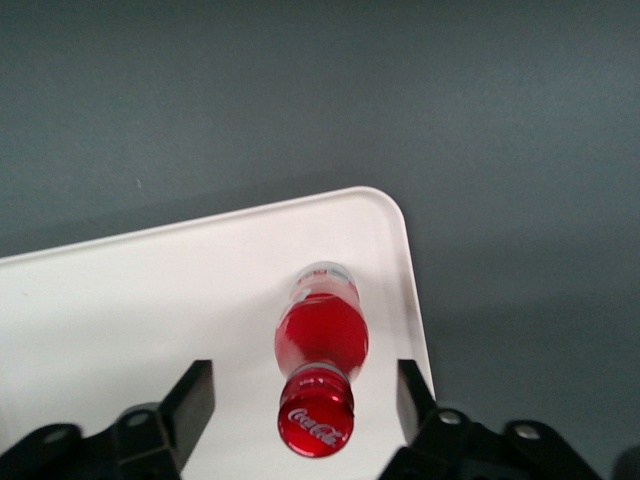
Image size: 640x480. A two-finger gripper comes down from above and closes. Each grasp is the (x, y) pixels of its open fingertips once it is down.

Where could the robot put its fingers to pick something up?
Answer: [[257, 384], [374, 386]]

